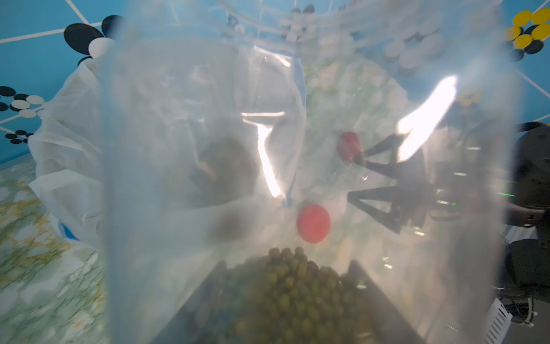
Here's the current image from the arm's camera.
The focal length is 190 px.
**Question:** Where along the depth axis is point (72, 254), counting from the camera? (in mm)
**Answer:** 347mm

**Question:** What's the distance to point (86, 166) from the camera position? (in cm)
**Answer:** 16.6cm

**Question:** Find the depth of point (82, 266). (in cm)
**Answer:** 34.3cm

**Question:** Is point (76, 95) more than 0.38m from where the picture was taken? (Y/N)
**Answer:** N

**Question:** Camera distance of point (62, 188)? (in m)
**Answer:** 0.147m

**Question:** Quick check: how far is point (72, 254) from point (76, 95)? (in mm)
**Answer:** 327mm

